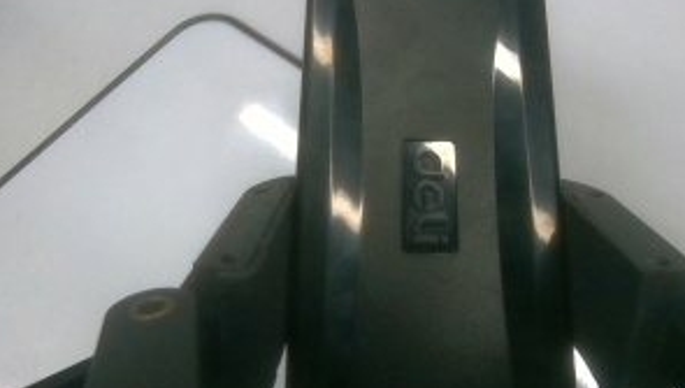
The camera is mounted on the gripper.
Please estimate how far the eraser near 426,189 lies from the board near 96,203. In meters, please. ~0.146m
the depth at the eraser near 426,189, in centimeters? ~8.3cm
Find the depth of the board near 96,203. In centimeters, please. ~18.8cm
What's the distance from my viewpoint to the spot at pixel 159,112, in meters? ~0.200m
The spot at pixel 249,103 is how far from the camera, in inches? ~7.7in
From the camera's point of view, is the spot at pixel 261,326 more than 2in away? yep
